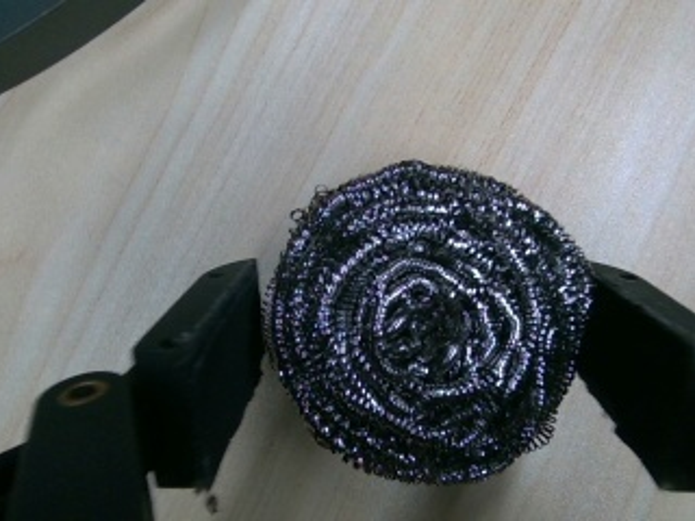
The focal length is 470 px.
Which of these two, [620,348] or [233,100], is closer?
[620,348]

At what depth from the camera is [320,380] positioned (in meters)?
0.079

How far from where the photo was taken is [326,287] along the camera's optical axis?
80 millimetres

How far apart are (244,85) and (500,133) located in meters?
0.066

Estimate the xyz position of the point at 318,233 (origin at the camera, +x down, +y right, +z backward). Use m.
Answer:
(-0.005, -0.005, -0.083)

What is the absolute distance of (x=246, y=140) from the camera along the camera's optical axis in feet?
0.393

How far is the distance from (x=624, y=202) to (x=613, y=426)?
0.056 meters

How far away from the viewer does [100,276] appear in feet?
0.387

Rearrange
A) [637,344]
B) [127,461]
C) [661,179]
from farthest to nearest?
[661,179], [637,344], [127,461]

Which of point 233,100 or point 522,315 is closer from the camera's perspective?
point 522,315

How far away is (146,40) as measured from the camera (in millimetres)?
123

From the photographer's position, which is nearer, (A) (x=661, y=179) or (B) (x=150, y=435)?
(B) (x=150, y=435)

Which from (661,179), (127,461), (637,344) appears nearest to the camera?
(127,461)

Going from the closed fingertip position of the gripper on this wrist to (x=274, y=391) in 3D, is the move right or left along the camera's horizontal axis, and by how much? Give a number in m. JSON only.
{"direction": "left", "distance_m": 0.033}

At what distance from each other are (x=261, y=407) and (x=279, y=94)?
0.078 m

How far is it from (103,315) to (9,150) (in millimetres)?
48

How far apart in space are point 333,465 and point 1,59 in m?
0.123

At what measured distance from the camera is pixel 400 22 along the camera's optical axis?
12.1 centimetres

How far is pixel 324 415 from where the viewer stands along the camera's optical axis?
80 millimetres

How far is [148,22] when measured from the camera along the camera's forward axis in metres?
0.123

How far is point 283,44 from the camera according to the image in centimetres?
12.2

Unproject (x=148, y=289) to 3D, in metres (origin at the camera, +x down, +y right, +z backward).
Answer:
(0.007, -0.048, -0.117)

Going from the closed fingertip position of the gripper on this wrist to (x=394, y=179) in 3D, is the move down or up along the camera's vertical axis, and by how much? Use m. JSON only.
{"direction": "up", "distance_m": 0.022}

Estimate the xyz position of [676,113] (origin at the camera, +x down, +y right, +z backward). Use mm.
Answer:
(-38, 86, -117)

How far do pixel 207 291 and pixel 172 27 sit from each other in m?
0.079

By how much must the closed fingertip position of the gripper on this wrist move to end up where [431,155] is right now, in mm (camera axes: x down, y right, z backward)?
(-34, 5, -5)

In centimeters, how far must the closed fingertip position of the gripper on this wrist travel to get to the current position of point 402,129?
4.1
